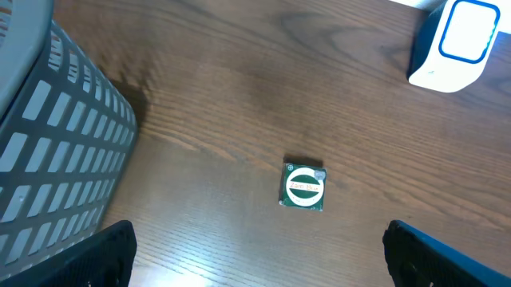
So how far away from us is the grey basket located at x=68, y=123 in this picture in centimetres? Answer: roughly 20.6 centimetres
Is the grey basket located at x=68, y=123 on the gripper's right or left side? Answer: left
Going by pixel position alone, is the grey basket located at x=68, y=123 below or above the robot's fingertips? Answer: above
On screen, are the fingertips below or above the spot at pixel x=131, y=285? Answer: above
